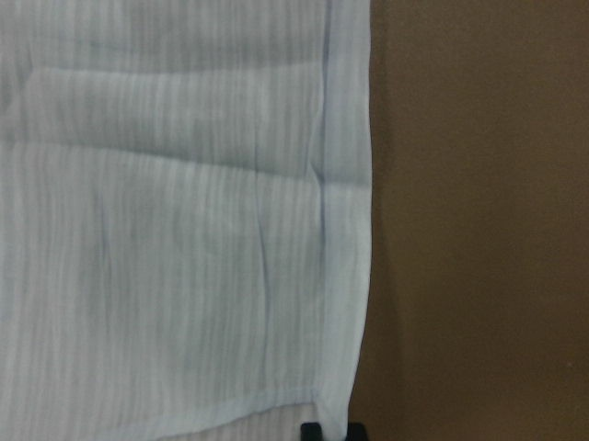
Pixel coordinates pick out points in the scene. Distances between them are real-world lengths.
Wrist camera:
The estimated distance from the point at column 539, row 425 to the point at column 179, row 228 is 14.8 cm.
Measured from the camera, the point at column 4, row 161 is 16.0 cm away.
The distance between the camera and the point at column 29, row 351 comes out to 16.0 cm.
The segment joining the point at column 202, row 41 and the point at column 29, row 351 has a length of 13.4 cm.
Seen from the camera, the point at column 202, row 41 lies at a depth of 15.8 cm.
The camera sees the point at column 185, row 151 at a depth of 15.8 cm.
